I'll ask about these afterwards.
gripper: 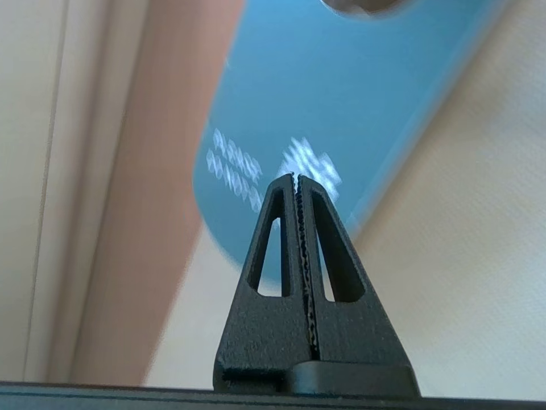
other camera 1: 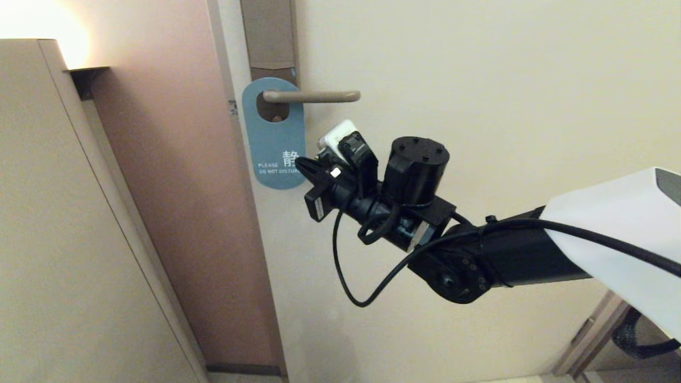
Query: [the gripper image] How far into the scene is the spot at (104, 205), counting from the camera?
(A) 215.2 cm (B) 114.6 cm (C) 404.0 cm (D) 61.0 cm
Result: D
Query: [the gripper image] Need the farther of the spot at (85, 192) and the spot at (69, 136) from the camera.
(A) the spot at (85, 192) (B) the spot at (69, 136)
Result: A
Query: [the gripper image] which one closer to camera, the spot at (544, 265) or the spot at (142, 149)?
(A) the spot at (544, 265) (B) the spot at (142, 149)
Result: A
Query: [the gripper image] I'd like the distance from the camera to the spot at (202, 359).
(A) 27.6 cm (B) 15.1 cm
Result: A
